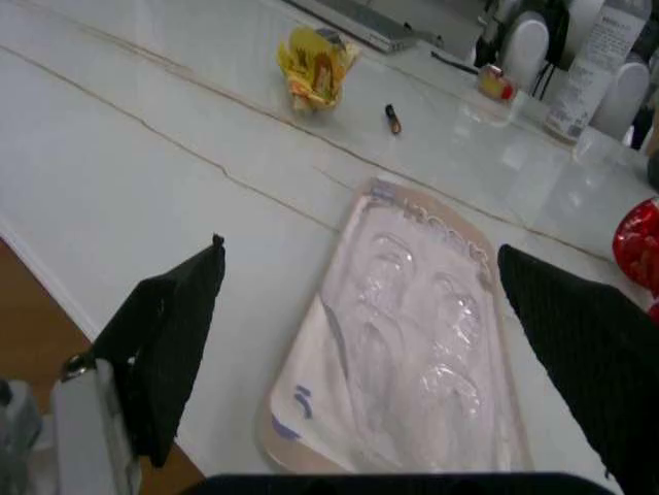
Relative to the camera, the spot at pixel [32, 136] sits at a depth of twenty centimetres.
Measured from the camera, the spot at pixel [71, 69] is twenty-six centimetres away.
The photo places the spot at pixel [332, 137] at a depth of thirty centimetres.
The estimated depth of the spot at pixel [404, 176] from the camera is twenty-nine centimetres.
The spot at pixel [232, 29] sits forty-two centimetres from the camera.
